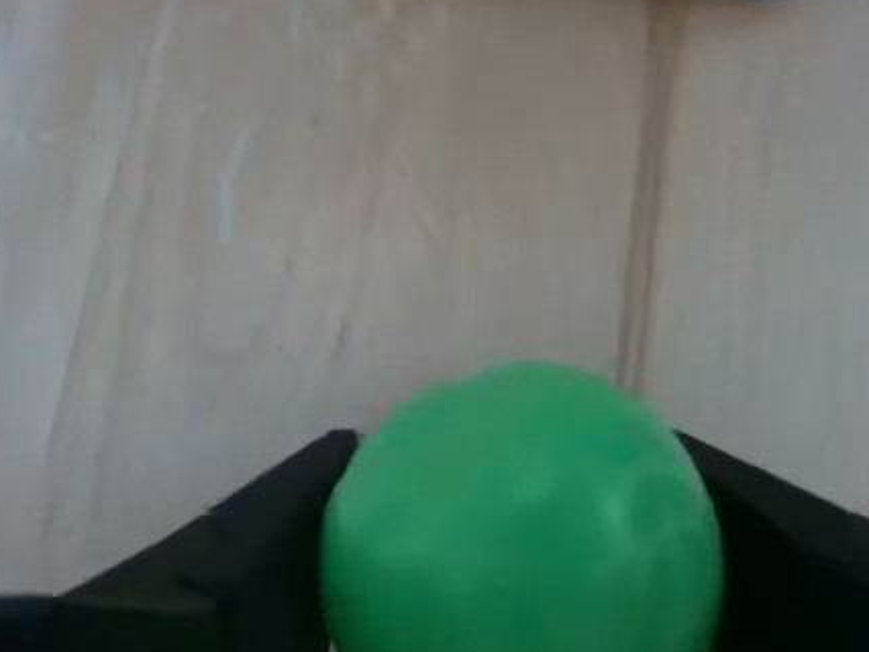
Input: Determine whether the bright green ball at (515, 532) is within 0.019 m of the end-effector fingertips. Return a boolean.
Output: False
